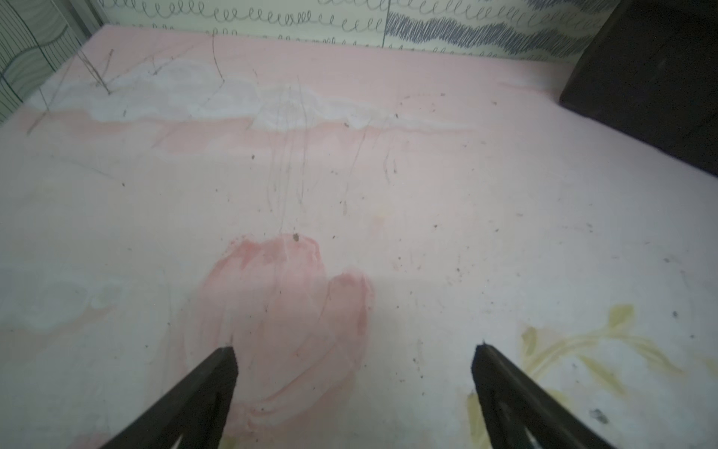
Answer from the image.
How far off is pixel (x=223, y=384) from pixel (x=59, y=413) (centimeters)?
My estimate is 11.0 cm.

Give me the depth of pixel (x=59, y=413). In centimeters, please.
Estimated at 12.4 cm.

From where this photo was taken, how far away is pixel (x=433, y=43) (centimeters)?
38.3 cm, roughly.

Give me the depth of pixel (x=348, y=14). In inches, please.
It's roughly 13.8 in from the lens.

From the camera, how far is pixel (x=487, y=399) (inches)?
Approximately 3.4 in.

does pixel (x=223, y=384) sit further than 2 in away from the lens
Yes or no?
yes

